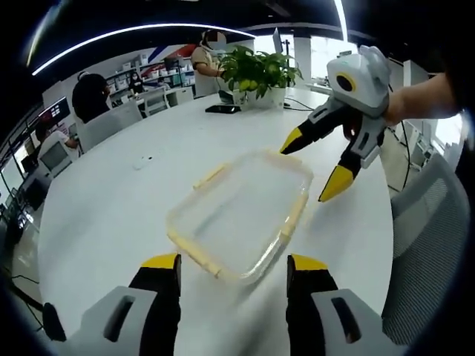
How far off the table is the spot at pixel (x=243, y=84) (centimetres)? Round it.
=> 13 cm
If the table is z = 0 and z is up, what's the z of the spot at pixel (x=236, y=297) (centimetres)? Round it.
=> 0 cm
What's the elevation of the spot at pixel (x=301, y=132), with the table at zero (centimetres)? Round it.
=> 10 cm
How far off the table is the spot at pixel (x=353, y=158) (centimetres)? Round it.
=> 11 cm
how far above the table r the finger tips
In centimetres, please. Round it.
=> 7 cm
